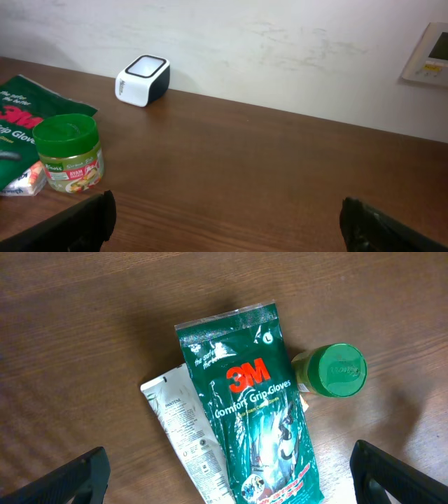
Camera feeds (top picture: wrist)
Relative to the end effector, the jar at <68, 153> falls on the left.
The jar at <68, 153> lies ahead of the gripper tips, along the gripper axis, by 6 inches.
